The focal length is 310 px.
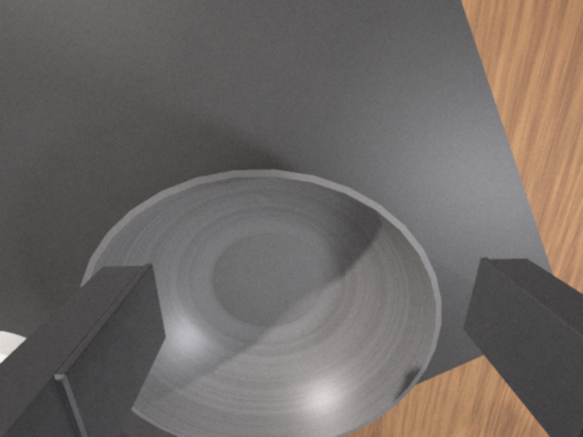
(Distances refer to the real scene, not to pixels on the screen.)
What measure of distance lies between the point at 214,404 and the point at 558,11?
0.314m

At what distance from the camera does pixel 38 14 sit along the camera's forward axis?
15.4 centimetres

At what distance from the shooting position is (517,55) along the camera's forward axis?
170mm

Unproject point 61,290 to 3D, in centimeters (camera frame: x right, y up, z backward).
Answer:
(-16.4, -5.2, -21.9)

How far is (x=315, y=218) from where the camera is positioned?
0.624ft

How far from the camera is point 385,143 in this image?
186 mm

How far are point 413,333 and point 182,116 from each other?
0.187 meters

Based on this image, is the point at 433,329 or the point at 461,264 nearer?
the point at 433,329

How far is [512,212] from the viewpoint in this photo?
0.679ft

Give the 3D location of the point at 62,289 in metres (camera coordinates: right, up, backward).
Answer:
(-0.164, -0.051, -0.219)

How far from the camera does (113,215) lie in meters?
0.198

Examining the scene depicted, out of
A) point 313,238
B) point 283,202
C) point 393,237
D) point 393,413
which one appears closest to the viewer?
point 393,237

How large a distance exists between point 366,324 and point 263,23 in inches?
7.68

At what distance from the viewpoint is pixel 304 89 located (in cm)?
17.2

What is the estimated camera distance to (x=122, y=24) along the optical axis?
0.157 metres

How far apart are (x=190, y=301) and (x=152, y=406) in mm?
66
